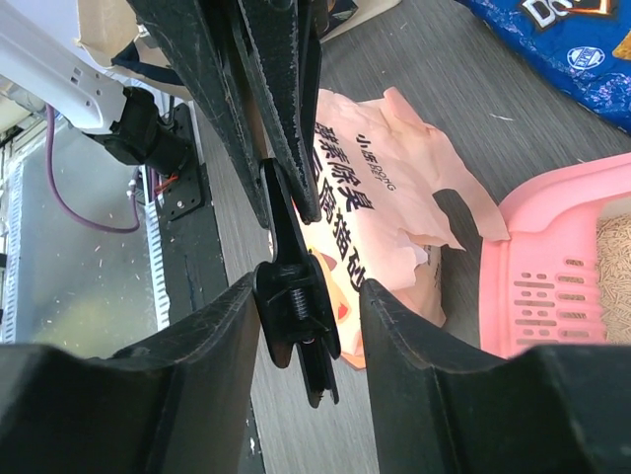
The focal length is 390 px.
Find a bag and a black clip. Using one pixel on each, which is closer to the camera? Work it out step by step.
Bag: pixel (382, 162), depth ≈ 32.4 cm
Black clip: pixel (290, 285), depth ≈ 13.2 cm
Depths: 13.2 < 32.4
Closer to the camera: black clip
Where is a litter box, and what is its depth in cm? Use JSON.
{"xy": [539, 293], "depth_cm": 26.4}
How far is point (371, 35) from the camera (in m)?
0.508
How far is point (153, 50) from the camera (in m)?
0.401
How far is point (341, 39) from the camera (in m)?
0.528
